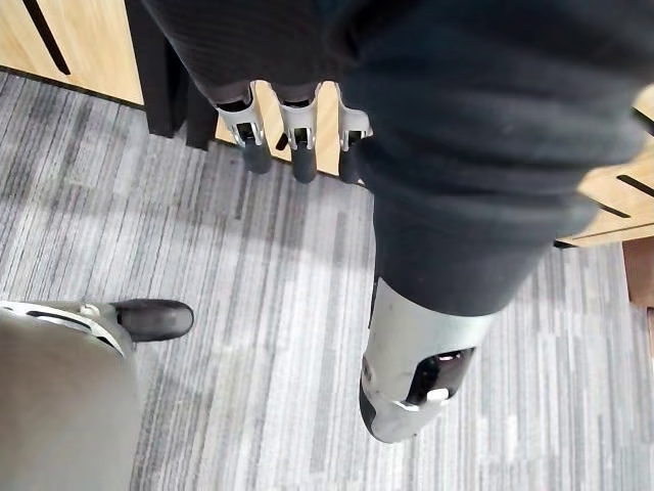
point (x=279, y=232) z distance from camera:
671 millimeters
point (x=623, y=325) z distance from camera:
1137 millimeters
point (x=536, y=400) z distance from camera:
909 millimeters
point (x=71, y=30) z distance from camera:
382 millimeters
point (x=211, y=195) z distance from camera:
625 millimeters
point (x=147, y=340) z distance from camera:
523 millimeters
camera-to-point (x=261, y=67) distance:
77 millimeters
